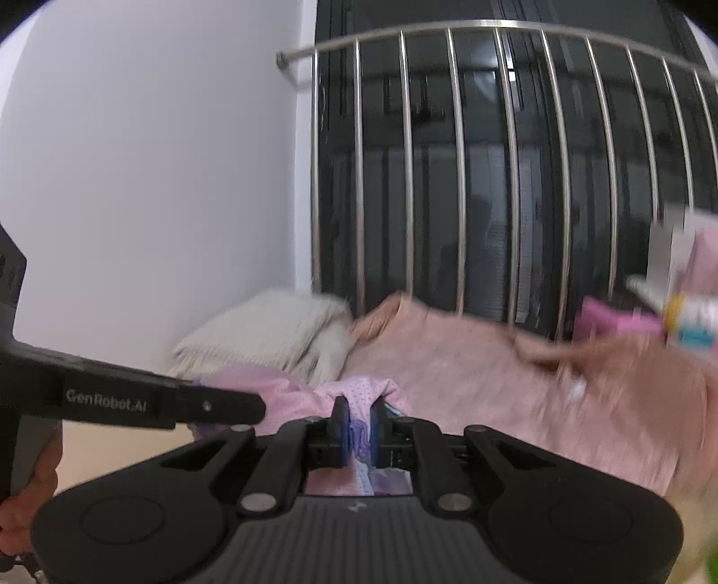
the point at (389, 462) depth: 98 millimeters
distance from camera to the point at (641, 350): 376 millimeters
the point at (467, 392) camera depth: 512 millimeters
deeper object, the point at (584, 225) vs the point at (616, 405): The point at (584, 225)
camera-to-point at (137, 437) distance: 370 millimeters
lens-to-point at (428, 139) distance: 792 millimeters
